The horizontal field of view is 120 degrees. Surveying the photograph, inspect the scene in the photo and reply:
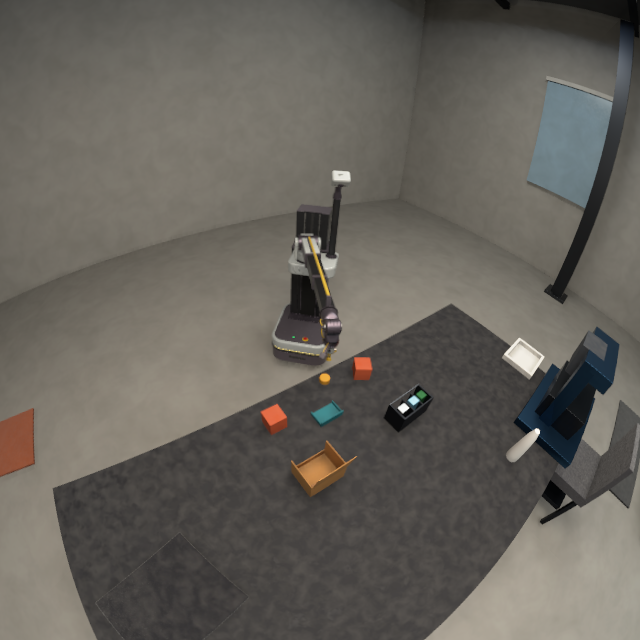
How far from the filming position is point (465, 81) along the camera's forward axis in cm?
430.1

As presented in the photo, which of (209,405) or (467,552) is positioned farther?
(209,405)

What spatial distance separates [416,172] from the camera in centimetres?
630.4

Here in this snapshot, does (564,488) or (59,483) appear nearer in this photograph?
(564,488)

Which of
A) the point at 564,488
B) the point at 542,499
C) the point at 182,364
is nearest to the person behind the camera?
the point at 564,488

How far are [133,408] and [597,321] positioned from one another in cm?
631.6

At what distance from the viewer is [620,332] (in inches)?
133.78

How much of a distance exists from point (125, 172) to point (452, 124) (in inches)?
240.39

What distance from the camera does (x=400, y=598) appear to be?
696 millimetres

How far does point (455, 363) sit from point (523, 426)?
1.753 ft

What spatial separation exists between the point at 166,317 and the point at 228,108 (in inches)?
128.24

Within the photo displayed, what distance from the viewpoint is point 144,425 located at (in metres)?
1.96

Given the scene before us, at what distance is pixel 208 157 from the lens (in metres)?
4.00

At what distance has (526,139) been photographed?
12.947ft

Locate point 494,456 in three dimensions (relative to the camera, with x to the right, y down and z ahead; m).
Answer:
(0.799, 0.625, 1.140)

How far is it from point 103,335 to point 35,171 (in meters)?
2.64

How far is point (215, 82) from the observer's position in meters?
3.31

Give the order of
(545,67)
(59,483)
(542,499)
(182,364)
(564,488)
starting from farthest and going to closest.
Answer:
(545,67)
(182,364)
(542,499)
(59,483)
(564,488)

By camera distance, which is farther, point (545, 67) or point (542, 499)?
point (545, 67)

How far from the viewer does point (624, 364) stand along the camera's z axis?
2789 mm

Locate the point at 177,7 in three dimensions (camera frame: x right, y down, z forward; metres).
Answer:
(-1.930, -4.233, 2.209)

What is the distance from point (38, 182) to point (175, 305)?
111.60 inches

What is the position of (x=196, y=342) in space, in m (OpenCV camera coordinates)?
(-1.161, 0.211, 2.700)
